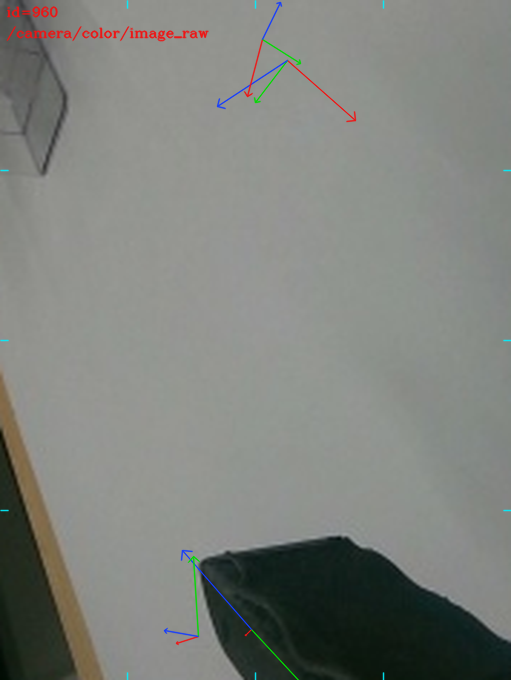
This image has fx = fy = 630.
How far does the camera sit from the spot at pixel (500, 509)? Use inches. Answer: 6.7in.
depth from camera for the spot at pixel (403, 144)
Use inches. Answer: 7.1in.
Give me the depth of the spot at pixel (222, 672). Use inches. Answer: 11.1in.
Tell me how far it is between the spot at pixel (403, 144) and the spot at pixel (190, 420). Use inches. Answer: 6.1in.
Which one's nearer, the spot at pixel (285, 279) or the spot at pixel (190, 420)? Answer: The spot at pixel (285, 279).
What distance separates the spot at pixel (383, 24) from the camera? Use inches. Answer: 7.1in.
